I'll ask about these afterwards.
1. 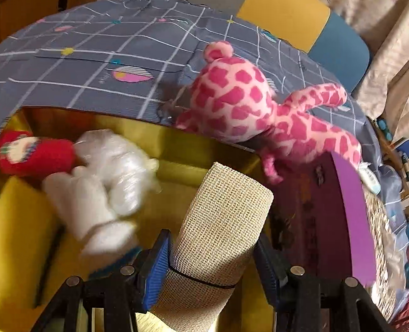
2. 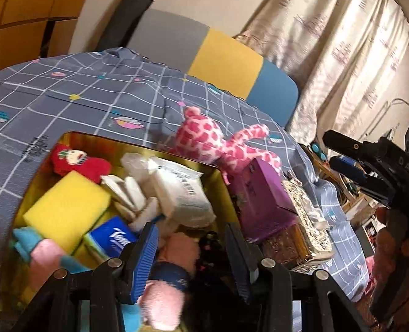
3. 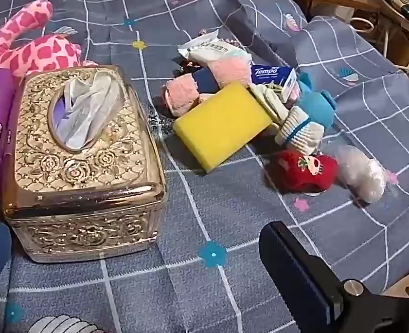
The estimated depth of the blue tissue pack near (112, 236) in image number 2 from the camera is 17.5 centimetres.
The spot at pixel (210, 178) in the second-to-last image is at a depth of 34.4 centimetres.
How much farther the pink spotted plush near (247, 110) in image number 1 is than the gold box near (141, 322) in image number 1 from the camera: 6.1 centimetres.
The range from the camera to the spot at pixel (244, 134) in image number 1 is 19.7 centimetres.
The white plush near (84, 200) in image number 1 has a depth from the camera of 11.7 centimetres.
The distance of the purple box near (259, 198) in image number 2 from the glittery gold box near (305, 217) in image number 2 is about 9.7 centimetres.
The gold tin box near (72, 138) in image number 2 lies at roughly 23.6 centimetres from the camera.
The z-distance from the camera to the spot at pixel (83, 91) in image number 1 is 22.0 centimetres.
